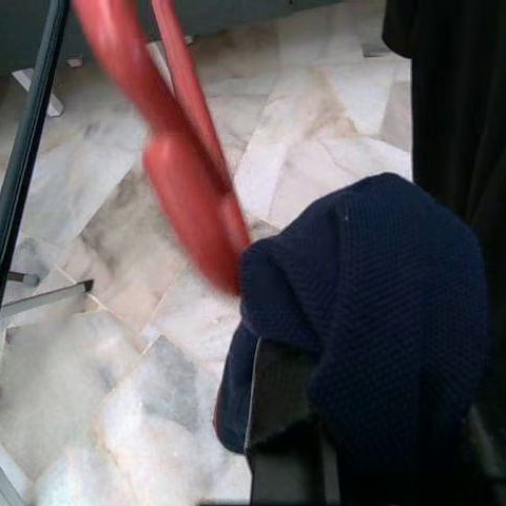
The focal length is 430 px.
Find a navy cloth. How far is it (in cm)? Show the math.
Position in the image: (372, 285)
Endpoints: (242, 299), (488, 347)
Apparent size = √((488 − 242)² + (347 − 299)²) = 251 px
Actual size ≈ 3.6 cm
Depth = focal length × actual size / apparent size = 430 × 3.6 / 251 = 6.2 cm
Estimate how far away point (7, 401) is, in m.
0.860
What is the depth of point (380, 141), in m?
0.972
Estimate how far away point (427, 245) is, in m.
0.062
